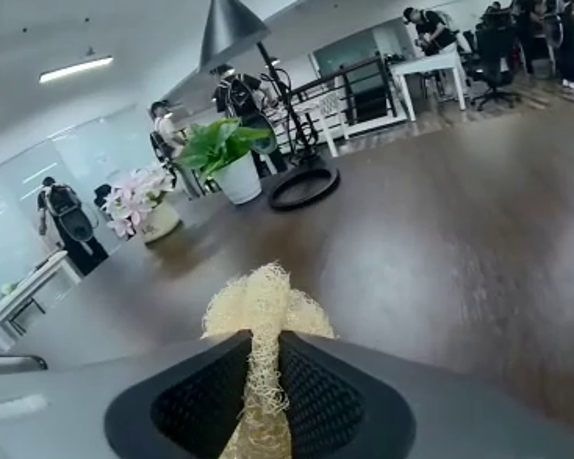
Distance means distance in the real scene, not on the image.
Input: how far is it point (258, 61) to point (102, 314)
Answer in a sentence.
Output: Point (102, 314) lies at a distance from point (258, 61) of about 180.1in.
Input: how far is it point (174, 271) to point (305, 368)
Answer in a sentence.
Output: Point (305, 368) lies at a distance from point (174, 271) of about 14.1in.
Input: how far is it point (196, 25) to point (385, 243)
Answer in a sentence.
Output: Point (385, 243) lies at a distance from point (196, 25) of about 174.1in.
